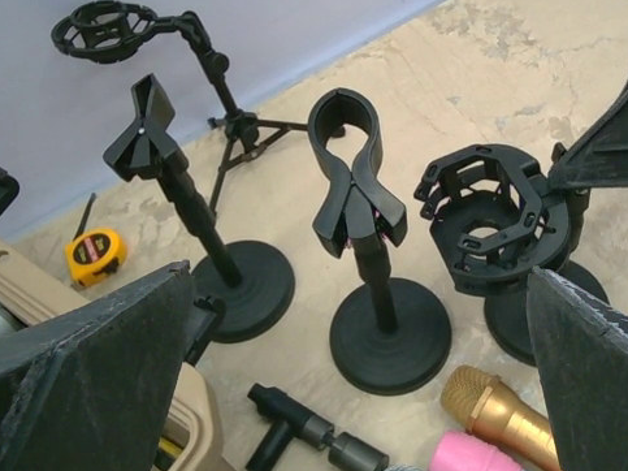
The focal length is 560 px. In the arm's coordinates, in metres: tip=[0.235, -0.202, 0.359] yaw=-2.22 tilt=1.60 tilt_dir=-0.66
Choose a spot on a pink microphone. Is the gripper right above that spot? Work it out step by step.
Pink microphone: at (472, 469)
Spot straight below the gripper: below the image
Offset right in the image ≈ 0.027 m
Offset up in the image ≈ 0.039 m
Image right, in the arm's axes = (cos(yaw), sin(yaw)) = (cos(-2.22), sin(-2.22)) = (-0.605, -0.797)
Image up, in the arm's axes = (-sin(yaw), cos(yaw)) = (0.797, -0.605)
Move = offset right * image right + offset up * image up = 0.027 * (-0.605, -0.797) + 0.039 * (0.797, -0.605) = (0.015, -0.045) m
Target = tip + move = (0.235, -0.202) + (0.015, -0.045) = (0.250, -0.247) m
Distance to move = sqrt(0.015^2 + (-0.045)^2) = 0.047 m
Lined up (within 0.02 m)? 0.047 >= 0.02, so no
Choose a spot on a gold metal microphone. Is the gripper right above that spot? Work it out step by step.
Gold metal microphone: at (480, 400)
Spot straight below the gripper: below the image
Offset right in the image ≈ 0.037 m
Offset up in the image ≈ 0.085 m
Image right, in the arm's axes = (cos(yaw), sin(yaw)) = (cos(-2.22), sin(-2.22)) = (-0.605, -0.797)
Image up, in the arm's axes = (-sin(yaw), cos(yaw)) = (0.797, -0.605)
Move = offset right * image right + offset up * image up = 0.037 * (-0.605, -0.797) + 0.085 * (0.797, -0.605) = (0.045, -0.081) m
Target = tip + move = (0.235, -0.202) + (0.045, -0.081) = (0.280, -0.283) m
Distance to move = sqrt(0.045^2 + (-0.081)^2) = 0.093 m
Lined up (within 0.02 m)? 0.093 >= 0.02, so no
